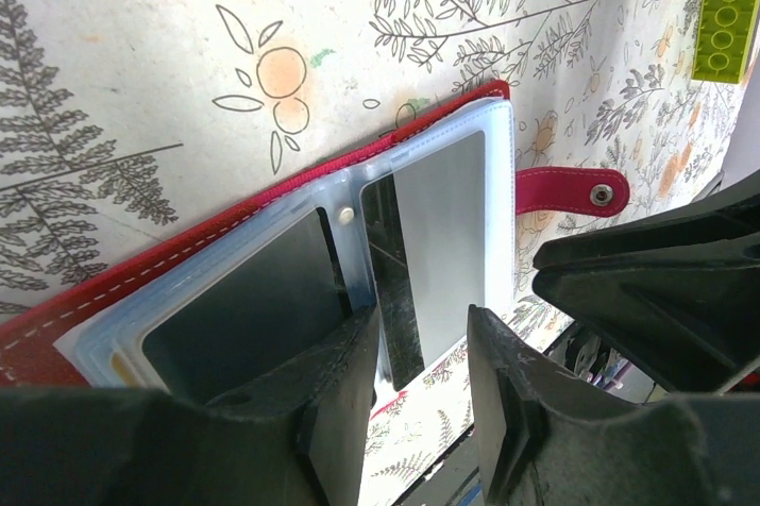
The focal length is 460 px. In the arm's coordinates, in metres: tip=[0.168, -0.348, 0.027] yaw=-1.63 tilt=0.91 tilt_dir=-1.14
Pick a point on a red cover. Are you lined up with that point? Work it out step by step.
Red cover: at (19, 358)
Where the gripper would land if it went straight down: (402, 306)
Error right in the image ≈ -0.092 m
Error up in the image ≈ 0.032 m, ignoring height (the point only appears below the landing spot because of the viewpoint)
Image right, in the arm's axes = (cos(yaw), sin(yaw)) = (cos(-1.63), sin(-1.63)) = (-0.059, -0.998)
Image up, in the arm's axes = (-sin(yaw), cos(yaw)) = (0.998, -0.059)
Move = error right · image right + error up · image up = -0.092 · (-0.059, -0.998) + 0.032 · (0.998, -0.059) = (0.037, 0.090) m
New position = tip + move = (0.168, -0.348) + (0.037, 0.090) = (0.205, -0.258) m
Length of the move = √(0.037² + 0.090²) = 0.097 m
Lined up (within 0.02 m)? 0.097 ≥ 0.02, so no
